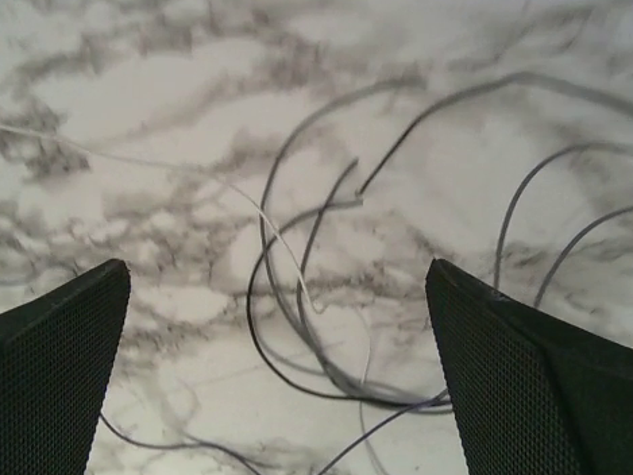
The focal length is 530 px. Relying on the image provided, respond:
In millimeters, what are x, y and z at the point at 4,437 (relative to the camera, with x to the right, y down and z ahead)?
(-50, 32, 83)

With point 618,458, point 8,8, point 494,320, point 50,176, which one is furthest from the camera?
point 8,8

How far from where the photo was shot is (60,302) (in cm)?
10.7

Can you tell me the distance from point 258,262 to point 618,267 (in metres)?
0.212

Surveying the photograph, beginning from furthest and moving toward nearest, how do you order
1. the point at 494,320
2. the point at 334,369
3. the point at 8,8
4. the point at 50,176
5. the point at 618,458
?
1. the point at 8,8
2. the point at 50,176
3. the point at 334,369
4. the point at 494,320
5. the point at 618,458

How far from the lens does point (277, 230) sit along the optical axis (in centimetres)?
35.7

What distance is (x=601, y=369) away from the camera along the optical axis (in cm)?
7.8

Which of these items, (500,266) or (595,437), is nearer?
(595,437)

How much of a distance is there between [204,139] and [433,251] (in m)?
0.182

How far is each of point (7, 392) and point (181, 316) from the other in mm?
292

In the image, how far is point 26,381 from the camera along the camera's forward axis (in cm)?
9.0

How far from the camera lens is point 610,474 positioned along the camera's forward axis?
0.071m

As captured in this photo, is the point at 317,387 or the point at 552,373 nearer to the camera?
the point at 552,373

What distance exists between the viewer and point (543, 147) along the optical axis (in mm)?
313

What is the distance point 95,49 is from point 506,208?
348 millimetres

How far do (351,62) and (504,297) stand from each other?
27.2 cm

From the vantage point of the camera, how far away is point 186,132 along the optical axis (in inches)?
15.31

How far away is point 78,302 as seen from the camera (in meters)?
0.111

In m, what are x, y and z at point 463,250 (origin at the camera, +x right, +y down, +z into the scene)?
(0.087, 0.007, 0.319)

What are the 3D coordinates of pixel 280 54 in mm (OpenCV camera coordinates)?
(-26, -131, 373)

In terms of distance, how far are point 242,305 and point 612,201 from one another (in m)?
0.230

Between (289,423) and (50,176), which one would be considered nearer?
(289,423)

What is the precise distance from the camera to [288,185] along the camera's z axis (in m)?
0.359
